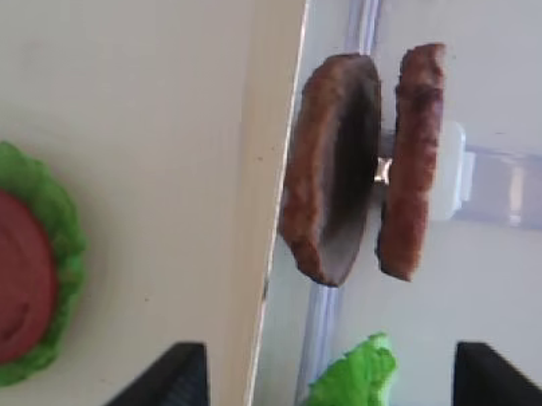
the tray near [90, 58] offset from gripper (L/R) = 11.1 centimetres to the left
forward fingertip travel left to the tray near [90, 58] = 21.7 centimetres
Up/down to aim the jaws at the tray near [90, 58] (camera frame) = up
